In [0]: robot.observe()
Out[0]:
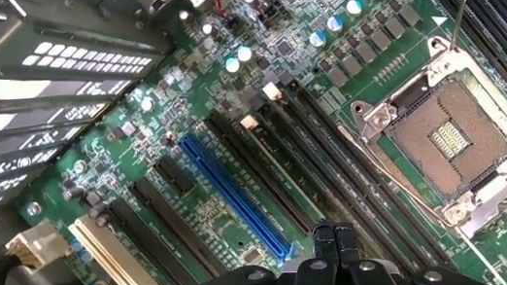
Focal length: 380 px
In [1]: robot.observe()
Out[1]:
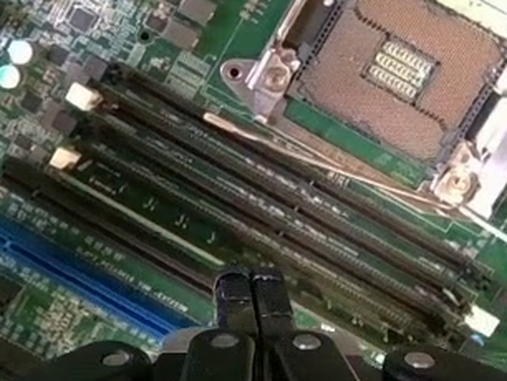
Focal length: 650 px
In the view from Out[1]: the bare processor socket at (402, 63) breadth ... 57 millimeters
